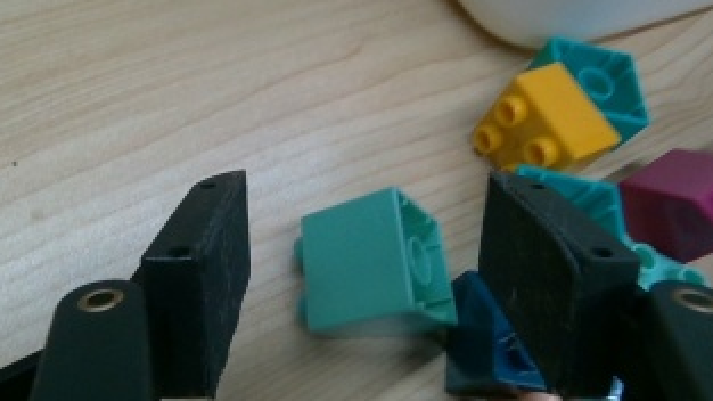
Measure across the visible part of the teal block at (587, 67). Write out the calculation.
Actual size ≈ 4.1 cm
Endpoints: (553, 39), (647, 117)
Size in pixels = √((647 - 553)² + (117 - 39)²) = 122 px
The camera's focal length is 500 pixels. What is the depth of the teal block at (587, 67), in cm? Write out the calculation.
Distance = focal length × actual size / size in pixels = 500 × 4.1 / 122 = 16.8 cm
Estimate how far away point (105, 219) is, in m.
0.14
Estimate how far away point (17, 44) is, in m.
0.16
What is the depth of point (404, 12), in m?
0.20
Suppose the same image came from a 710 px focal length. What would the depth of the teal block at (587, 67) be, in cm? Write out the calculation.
Distance = focal length × actual size / size in pixels = 710 × 4.1 / 122 = 23.9 cm
